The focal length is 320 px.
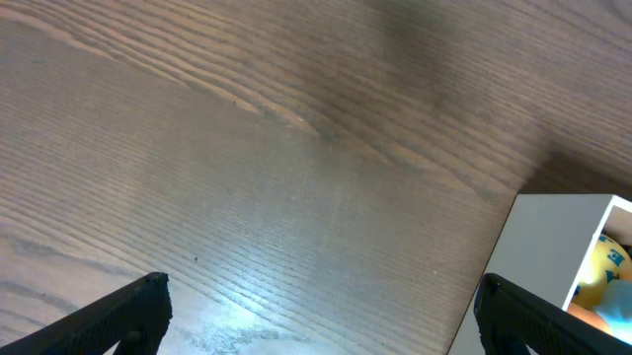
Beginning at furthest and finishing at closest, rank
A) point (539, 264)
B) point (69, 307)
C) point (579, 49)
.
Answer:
point (579, 49)
point (69, 307)
point (539, 264)

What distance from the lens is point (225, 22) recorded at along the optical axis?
0.31 meters

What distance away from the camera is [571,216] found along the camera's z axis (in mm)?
231

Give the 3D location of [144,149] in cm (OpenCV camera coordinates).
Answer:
(-16.7, -2.8, 30.5)

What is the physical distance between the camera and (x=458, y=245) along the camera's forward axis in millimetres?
305

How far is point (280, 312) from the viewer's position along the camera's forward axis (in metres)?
0.30

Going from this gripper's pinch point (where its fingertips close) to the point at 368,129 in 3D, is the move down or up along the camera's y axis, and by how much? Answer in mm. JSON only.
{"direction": "up", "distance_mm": 81}

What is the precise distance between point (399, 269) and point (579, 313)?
0.13 m

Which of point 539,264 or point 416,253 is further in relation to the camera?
point 416,253

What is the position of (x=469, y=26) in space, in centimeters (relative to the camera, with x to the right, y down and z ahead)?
(15.0, -15.2, 31.7)

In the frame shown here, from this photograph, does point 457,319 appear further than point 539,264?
Yes

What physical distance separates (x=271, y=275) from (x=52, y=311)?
206mm

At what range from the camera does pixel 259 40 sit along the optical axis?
0.31 metres

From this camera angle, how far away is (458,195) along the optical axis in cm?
30.8

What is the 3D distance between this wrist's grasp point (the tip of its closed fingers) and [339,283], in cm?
21.7

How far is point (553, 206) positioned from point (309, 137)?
0.698ft

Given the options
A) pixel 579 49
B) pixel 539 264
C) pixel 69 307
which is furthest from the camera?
pixel 579 49

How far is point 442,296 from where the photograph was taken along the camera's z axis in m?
0.30

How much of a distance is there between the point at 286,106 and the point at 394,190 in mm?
131

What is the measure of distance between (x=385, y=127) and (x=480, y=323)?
0.24 meters

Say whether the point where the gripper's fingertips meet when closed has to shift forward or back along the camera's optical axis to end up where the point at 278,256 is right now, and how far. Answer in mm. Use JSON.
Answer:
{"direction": "forward", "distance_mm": 207}

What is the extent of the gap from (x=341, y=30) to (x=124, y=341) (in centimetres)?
30.9

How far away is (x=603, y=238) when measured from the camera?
25.8 centimetres

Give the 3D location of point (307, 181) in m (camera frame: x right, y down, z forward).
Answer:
(-0.011, 0.004, 0.306)

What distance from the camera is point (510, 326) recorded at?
7.9 cm

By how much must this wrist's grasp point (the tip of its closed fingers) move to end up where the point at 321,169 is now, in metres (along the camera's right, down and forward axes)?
(0.004, -0.042, 0.212)
